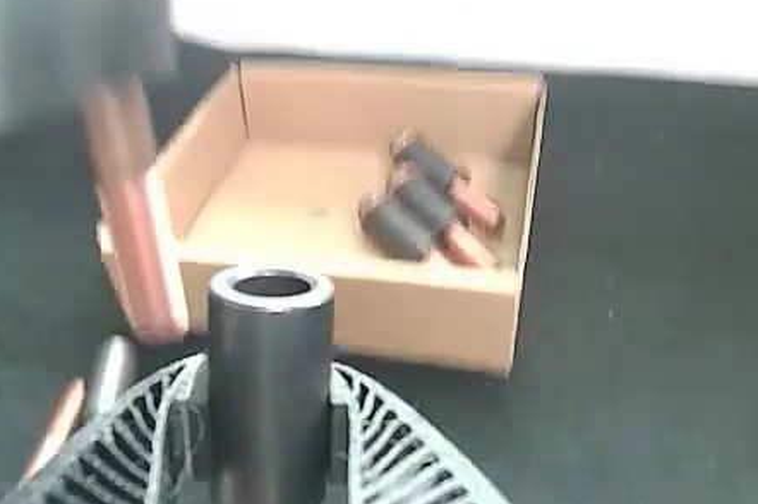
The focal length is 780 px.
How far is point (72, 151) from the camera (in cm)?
43.8
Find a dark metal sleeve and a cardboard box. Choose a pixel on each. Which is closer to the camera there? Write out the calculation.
Dark metal sleeve: pixel (271, 318), depth ≈ 11.1 cm
Cardboard box: pixel (268, 168), depth ≈ 39.7 cm
Compare the depths: 11.1 < 39.7
Closer: dark metal sleeve
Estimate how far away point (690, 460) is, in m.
0.25
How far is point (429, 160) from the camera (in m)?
0.36
